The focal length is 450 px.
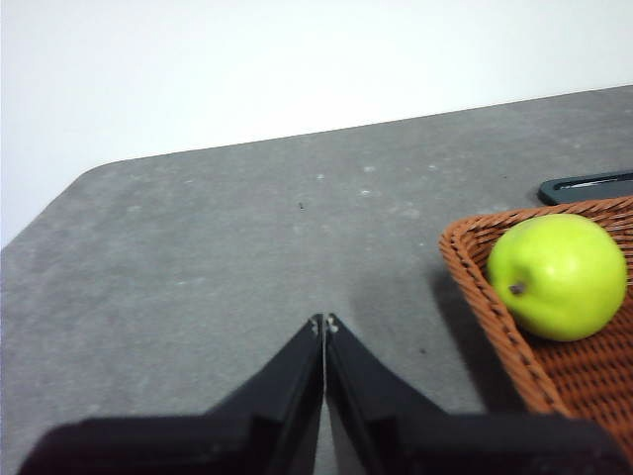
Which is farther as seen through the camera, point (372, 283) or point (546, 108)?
point (546, 108)

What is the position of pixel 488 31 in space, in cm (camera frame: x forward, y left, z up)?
(71.3, -25.9, 32.7)

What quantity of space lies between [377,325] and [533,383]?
0.144m

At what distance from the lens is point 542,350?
0.878ft

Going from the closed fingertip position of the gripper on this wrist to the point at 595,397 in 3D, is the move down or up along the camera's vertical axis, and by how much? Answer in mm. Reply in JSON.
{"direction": "down", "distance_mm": 56}

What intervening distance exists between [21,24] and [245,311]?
0.582 meters

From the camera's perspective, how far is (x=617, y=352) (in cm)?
26.0

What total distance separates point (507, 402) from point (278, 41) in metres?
0.606

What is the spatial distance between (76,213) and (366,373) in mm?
587

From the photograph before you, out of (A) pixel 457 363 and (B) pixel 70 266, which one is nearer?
(A) pixel 457 363

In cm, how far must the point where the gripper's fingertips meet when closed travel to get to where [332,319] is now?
0.5

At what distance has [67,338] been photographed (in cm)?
35.5

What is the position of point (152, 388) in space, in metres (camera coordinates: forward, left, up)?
(0.300, 0.114, -0.100)

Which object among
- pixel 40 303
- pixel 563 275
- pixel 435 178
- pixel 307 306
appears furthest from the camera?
pixel 435 178

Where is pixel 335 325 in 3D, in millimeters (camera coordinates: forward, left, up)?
(122, -3, -24)

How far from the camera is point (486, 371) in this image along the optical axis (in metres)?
0.277

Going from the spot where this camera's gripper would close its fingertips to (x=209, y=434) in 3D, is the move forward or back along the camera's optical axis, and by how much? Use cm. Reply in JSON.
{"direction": "back", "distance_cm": 7.9}

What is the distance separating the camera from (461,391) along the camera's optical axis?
0.267 meters

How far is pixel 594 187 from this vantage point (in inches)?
18.12

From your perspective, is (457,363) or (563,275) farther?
(457,363)

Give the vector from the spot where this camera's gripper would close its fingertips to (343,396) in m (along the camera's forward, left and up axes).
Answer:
(-0.039, -0.004, -0.006)

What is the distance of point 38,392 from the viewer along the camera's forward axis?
30.9 cm

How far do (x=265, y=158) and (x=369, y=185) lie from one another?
203mm

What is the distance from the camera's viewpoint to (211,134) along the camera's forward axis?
0.739 meters

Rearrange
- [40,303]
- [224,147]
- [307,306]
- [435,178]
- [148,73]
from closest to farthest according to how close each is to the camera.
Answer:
[307,306] → [40,303] → [435,178] → [148,73] → [224,147]

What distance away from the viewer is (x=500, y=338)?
214 mm

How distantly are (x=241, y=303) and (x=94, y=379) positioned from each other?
4.57 inches
